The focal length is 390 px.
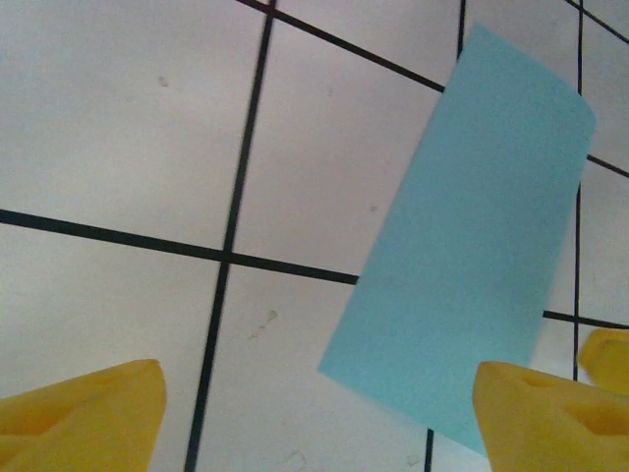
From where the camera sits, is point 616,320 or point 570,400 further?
point 616,320

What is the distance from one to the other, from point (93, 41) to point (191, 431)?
0.131 meters

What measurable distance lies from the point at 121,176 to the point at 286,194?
0.057 m

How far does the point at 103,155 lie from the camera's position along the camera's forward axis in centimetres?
12.4

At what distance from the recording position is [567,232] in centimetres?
22.1

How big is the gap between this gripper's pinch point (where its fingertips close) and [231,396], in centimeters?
5.3

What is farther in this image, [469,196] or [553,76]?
[553,76]

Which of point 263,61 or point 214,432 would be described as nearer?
point 214,432

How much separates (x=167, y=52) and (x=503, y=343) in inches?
7.66

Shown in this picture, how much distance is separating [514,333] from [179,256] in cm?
16.5

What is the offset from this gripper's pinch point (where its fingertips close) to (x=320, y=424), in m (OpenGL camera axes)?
(0.002, -0.036, -0.052)

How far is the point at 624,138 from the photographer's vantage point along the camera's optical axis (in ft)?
0.847

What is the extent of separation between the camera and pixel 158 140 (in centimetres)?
13.2

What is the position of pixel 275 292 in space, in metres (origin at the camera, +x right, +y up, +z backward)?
(-0.014, -0.020, -0.144)

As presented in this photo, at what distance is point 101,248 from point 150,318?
2.7 cm

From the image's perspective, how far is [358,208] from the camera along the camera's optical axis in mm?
162

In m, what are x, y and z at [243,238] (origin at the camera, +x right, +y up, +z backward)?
(-0.025, 0.000, -0.141)

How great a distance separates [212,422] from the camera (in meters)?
0.129

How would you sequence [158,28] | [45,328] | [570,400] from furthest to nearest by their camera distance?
1. [158,28]
2. [45,328]
3. [570,400]

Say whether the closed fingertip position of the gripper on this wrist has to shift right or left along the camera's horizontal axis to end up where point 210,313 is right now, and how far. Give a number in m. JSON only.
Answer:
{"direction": "left", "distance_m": 0.036}

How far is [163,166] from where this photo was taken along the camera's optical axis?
13.1 cm

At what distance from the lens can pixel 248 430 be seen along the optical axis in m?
0.134

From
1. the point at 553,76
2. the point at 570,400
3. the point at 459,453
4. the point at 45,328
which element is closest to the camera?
the point at 570,400

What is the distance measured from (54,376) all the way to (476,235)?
0.179 metres

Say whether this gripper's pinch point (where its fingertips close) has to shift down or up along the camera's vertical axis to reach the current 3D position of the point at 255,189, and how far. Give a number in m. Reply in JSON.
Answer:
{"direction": "up", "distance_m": 0.052}

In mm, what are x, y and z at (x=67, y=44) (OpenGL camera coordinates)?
(-78, 62, -123)

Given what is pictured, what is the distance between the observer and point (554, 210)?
218mm
